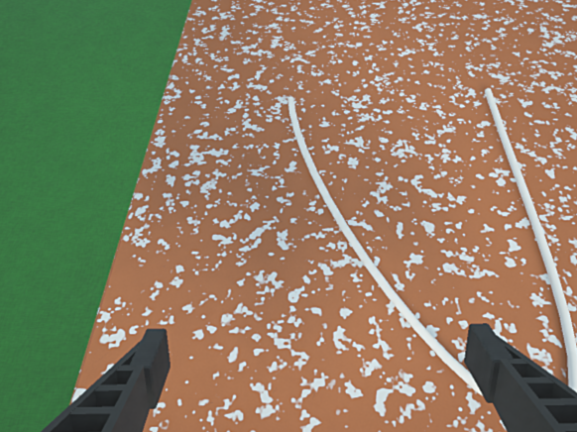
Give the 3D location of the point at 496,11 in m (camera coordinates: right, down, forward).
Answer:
(0.168, -0.166, 0.381)

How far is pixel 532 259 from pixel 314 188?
11.3cm

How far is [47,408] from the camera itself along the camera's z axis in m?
0.892

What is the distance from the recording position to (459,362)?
0.630 ft

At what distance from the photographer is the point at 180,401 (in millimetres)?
186

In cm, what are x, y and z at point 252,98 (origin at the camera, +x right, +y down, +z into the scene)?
(-2.4, -7.8, 31.3)

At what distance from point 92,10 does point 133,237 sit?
79.58 inches

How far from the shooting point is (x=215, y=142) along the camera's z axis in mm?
286

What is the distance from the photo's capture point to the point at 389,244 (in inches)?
9.13

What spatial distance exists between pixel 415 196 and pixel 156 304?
0.466ft

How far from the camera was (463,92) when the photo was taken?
1.020ft

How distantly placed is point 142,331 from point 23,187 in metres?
1.254

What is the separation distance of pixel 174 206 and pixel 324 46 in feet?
0.594

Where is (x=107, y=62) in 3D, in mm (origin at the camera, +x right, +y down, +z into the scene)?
(-634, -537, 1667)

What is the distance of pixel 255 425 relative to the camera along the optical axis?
7.04 inches

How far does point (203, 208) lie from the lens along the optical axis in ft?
0.824

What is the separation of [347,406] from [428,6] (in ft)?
1.101

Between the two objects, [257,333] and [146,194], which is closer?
[257,333]

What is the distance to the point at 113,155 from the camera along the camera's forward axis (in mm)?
1349
